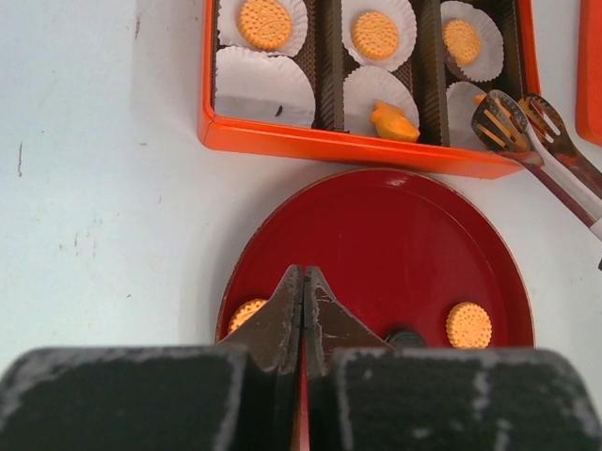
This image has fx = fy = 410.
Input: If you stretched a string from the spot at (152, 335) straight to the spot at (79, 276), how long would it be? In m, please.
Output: 0.068 m
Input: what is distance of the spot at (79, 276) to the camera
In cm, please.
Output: 29.2 cm
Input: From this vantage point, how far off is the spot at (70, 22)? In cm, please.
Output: 31.8 cm
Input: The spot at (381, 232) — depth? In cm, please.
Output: 37.0 cm
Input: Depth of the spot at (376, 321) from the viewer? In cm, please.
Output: 35.5 cm
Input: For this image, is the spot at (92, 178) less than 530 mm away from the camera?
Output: yes
